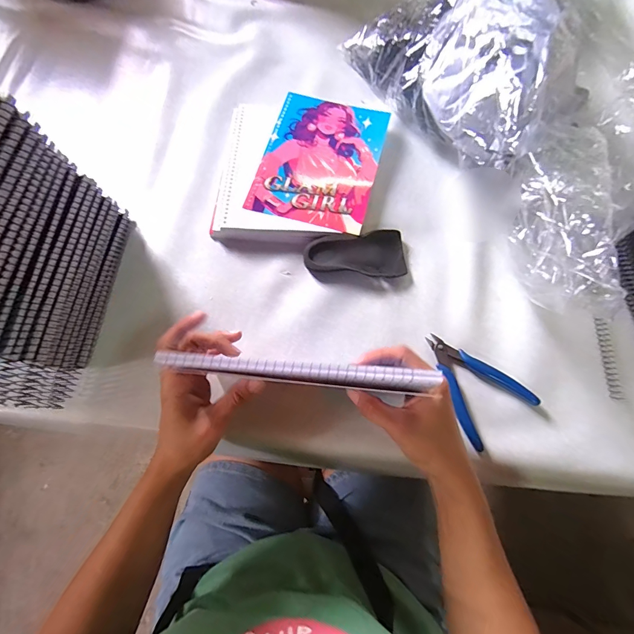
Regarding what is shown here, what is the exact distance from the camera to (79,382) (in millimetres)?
379

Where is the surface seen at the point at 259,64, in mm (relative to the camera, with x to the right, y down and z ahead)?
(-89, -388, 548)

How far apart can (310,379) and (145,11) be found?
0.69 metres

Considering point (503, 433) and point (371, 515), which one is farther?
point (371, 515)

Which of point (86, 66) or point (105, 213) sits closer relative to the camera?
point (105, 213)

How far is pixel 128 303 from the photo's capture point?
16.32 inches

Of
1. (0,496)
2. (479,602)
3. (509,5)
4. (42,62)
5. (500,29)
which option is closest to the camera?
(479,602)

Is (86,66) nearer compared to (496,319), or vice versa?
(496,319)

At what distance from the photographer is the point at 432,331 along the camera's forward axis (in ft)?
1.32

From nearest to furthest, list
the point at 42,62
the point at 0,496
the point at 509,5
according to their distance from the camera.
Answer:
the point at 509,5
the point at 42,62
the point at 0,496

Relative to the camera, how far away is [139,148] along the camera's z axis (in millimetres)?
502

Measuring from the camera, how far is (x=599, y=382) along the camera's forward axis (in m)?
0.38

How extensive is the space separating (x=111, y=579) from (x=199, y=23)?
74.0cm

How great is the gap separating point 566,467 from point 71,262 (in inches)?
21.21

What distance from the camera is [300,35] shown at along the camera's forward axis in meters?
0.56

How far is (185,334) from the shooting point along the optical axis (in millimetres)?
306

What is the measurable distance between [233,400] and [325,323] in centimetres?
14.9

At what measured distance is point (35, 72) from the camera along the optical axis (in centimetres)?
53.6

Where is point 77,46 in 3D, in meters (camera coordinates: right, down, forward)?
(-0.373, -0.421, 0.556)

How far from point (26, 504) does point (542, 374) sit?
137.1 centimetres

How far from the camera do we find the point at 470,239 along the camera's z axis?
445mm

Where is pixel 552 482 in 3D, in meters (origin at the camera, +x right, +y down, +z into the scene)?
(0.246, 0.173, 0.372)

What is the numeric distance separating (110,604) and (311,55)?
27.89 inches
